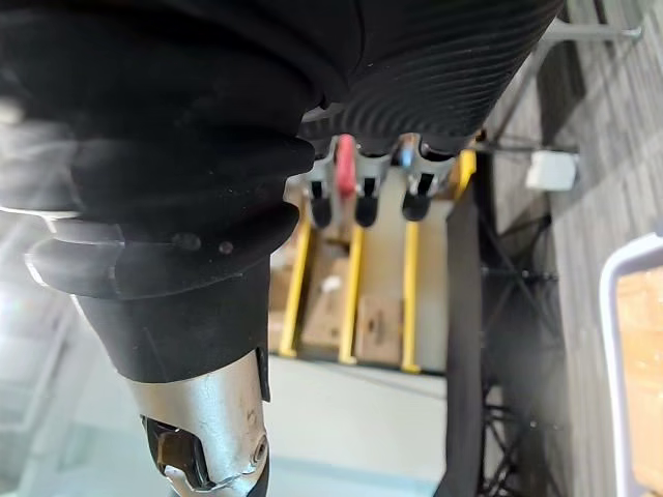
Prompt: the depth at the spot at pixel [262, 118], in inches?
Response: approx. 2.1 in

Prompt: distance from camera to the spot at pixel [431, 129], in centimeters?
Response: approx. 9.1 cm

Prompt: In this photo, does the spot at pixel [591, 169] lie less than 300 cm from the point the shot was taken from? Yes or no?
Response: yes

